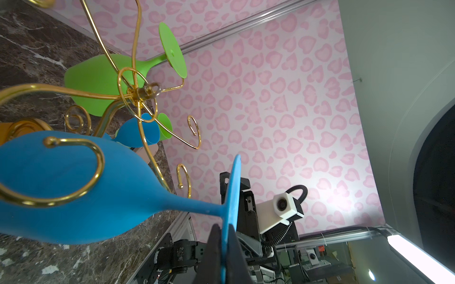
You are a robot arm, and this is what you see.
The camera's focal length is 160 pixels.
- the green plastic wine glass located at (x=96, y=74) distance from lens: 9 in
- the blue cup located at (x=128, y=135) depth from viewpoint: 17 in
